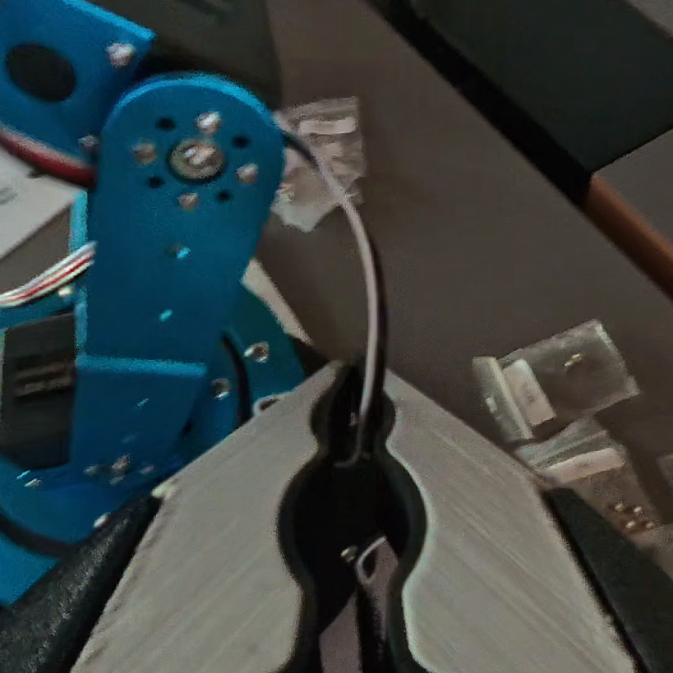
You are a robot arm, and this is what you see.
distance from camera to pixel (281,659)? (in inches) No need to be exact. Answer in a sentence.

It's about 3 inches away.

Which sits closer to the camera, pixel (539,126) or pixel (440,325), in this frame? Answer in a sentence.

Pixel (440,325) is the nearer one.

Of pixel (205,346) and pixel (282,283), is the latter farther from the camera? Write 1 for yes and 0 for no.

1

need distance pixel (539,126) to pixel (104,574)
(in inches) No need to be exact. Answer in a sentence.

My estimate is 13 inches.

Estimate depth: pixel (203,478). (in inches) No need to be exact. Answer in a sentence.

I'd estimate 4 inches.

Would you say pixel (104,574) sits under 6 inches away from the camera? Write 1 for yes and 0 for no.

1

